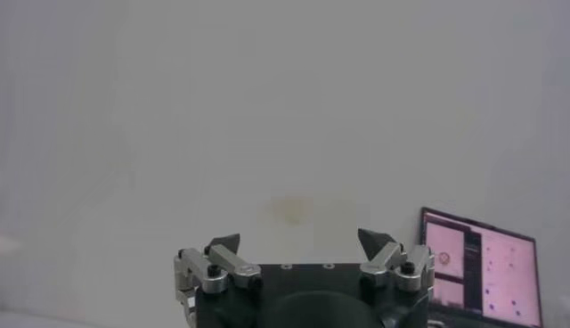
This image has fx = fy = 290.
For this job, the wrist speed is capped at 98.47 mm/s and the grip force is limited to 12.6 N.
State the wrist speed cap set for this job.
The wrist speed is capped at 98.47 mm/s.

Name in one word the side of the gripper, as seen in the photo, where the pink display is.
Right

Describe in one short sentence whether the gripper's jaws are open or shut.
The gripper's jaws are open.

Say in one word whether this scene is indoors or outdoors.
Indoors

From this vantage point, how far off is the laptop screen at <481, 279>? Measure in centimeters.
75.1 centimeters

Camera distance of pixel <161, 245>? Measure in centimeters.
63.1 centimeters

